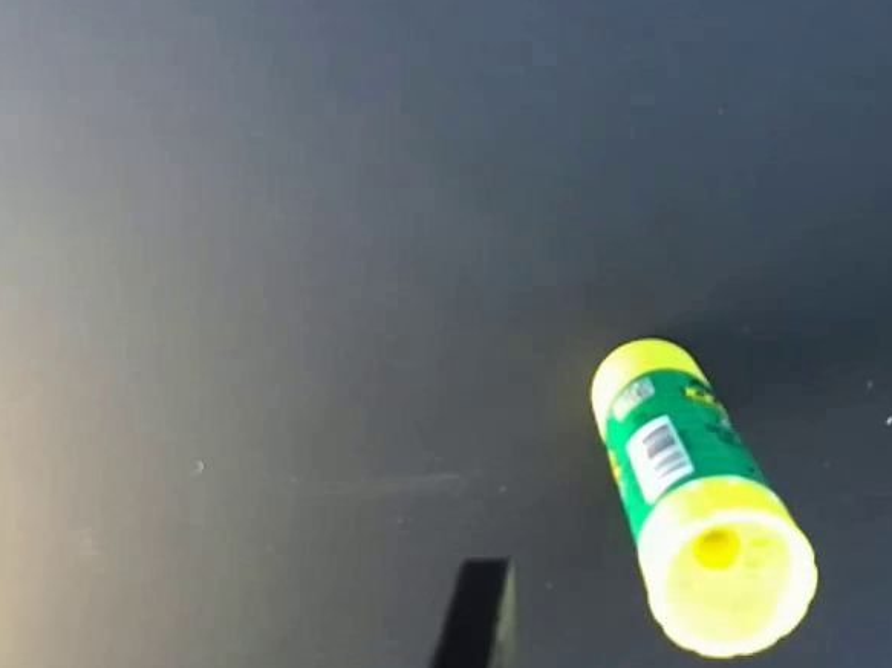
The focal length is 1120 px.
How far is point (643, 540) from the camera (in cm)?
21.6
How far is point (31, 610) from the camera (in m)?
0.315
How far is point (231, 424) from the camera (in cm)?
30.1
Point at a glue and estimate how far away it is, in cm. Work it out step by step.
Pixel: (718, 540)
Opposite edges: (633, 534), (752, 460)
Size in pixels = √((752 − 633)² + (534 − 460)²) = 140 px
Real size ≈ 2.8 cm
Depth = focal length × real size / size in pixels = 1120 × 2.8 / 140 = 22.4 cm
